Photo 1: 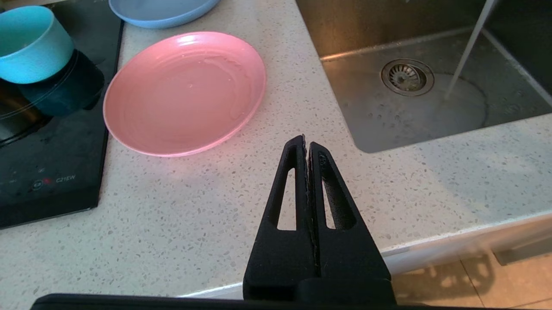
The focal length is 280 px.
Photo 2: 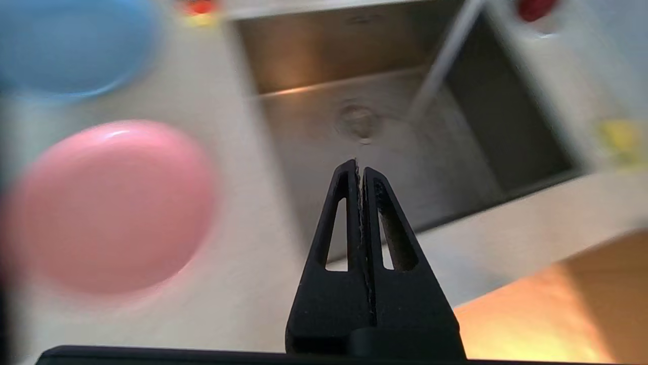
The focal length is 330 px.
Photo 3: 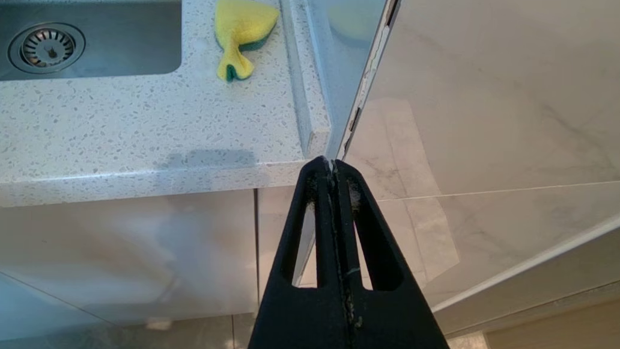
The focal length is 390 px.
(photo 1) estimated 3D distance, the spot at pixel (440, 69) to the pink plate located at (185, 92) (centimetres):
57.1
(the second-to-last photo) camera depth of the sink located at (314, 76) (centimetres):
67.5
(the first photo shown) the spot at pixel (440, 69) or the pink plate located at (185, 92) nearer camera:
pink plate located at (185, 92)
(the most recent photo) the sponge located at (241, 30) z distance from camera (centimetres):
34.7
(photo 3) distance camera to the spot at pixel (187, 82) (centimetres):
33.4
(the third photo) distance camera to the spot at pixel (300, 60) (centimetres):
31.0
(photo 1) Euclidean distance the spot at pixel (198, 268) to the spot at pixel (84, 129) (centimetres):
24.1
